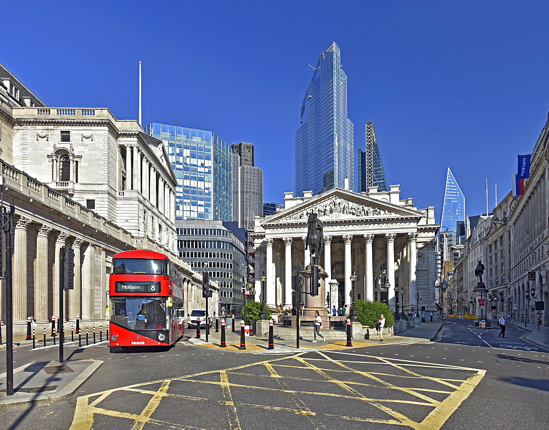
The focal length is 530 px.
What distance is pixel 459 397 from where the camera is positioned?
12836 millimetres

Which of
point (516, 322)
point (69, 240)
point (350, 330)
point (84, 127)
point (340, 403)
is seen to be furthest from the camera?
point (516, 322)

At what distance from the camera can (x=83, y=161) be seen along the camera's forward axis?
62.6 m

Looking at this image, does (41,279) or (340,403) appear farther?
(41,279)

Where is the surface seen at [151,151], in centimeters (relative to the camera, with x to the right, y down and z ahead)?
(-1768, -914, 7625)

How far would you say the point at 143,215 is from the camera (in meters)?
71.4

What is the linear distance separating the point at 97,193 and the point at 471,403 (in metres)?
56.5

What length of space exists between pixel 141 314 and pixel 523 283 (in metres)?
68.2

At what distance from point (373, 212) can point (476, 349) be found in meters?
50.4

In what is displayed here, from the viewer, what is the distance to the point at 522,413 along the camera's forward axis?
11.1 meters

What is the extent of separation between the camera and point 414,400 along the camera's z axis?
12406mm

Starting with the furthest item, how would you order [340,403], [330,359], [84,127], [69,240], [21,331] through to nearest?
[84,127]
[69,240]
[21,331]
[330,359]
[340,403]

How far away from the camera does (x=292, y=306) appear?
244ft

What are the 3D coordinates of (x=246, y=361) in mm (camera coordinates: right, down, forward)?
(-1062, 5616, 20359)

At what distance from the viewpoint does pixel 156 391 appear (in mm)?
13383

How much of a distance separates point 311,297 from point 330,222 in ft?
150

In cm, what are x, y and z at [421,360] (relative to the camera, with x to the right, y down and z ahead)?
(596, 588, 2148)

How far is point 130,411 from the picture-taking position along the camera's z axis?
1113cm

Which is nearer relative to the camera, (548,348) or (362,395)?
(362,395)

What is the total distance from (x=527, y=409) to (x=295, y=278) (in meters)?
18.2

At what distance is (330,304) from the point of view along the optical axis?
2355 inches

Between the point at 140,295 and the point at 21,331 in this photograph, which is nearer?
the point at 140,295

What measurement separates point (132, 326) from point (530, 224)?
67385 mm
